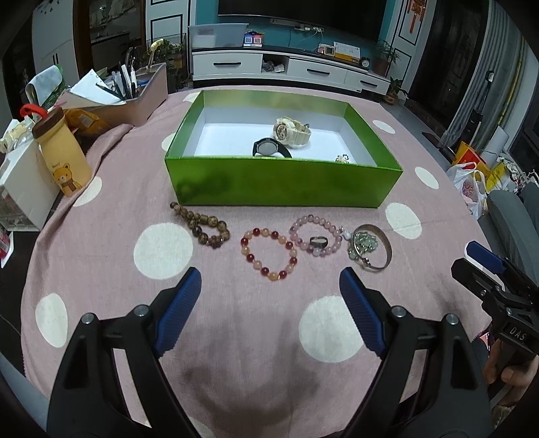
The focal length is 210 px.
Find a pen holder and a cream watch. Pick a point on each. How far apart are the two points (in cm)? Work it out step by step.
Pen holder: at (137, 110), depth ≈ 32.0 cm
Cream watch: at (294, 134), depth ≈ 30.9 cm
Gap in the image plane ≈ 32.0 cm
Depth gap = 32.0 - 30.9 = 1.1 cm
Straight-line distance = √(gap in the image plane² + depth gap²) = √(32.0² + 1.1²) = 32.0 cm
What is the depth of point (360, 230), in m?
0.24
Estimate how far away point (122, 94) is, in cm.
30.5
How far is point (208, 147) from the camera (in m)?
0.31
